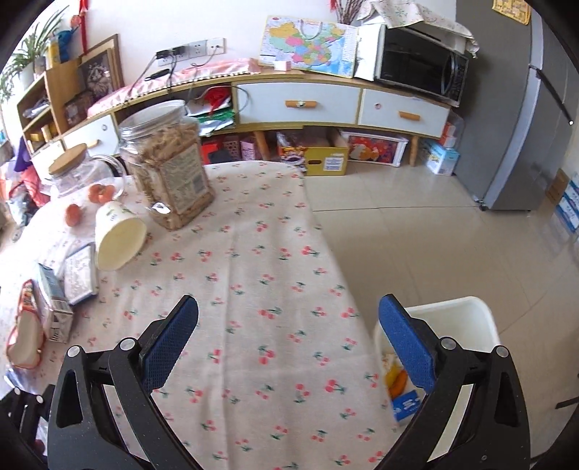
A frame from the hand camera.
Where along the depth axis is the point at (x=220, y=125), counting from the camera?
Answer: Approx. 72.6 centimetres.
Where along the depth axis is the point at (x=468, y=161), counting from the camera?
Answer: Approx. 86.1 centimetres.
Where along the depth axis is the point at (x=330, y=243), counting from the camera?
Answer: Approx. 67.6 centimetres.
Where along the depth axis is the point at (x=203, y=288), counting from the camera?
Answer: Approx. 21.7 centimetres.
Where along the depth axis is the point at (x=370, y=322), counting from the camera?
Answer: Approx. 51.0 centimetres.
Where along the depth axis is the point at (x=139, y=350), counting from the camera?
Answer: Approx. 6.0 centimetres.
